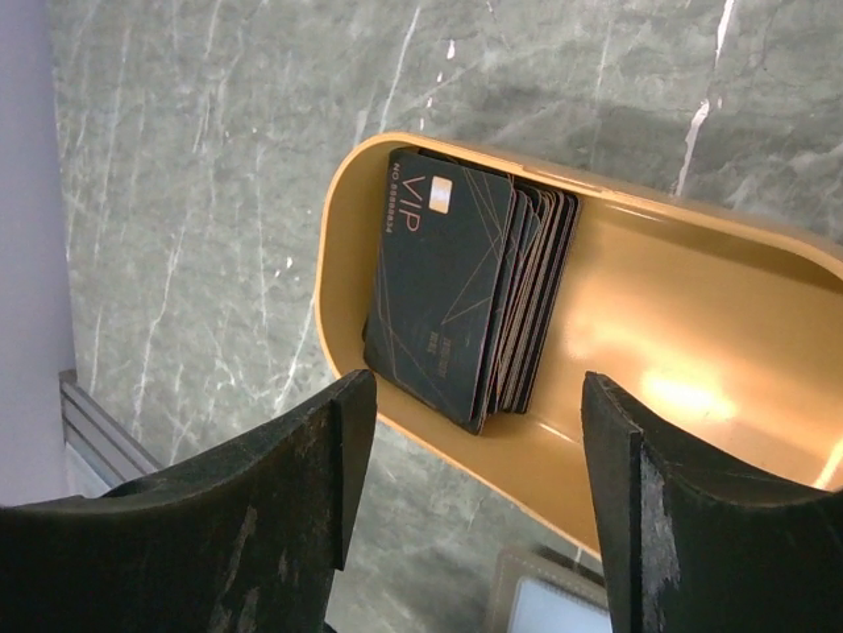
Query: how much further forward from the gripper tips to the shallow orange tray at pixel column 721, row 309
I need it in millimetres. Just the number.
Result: 30
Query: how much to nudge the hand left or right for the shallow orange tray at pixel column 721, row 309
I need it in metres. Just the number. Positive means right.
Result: 0.072
